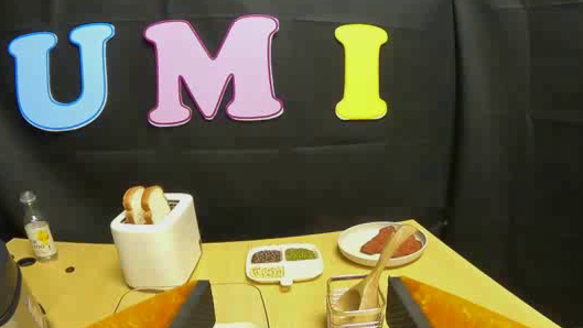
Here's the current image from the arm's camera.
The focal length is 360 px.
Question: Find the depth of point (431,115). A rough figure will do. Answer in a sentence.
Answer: Along the camera's viewing axis, point (431,115) is 42 in out.

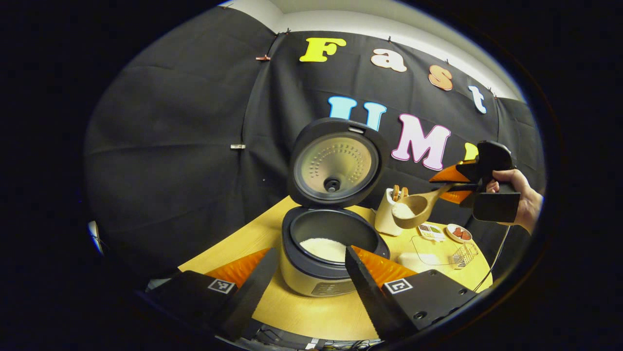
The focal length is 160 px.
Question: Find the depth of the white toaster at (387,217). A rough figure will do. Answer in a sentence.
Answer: Along the camera's viewing axis, the white toaster at (387,217) is 22 in out.

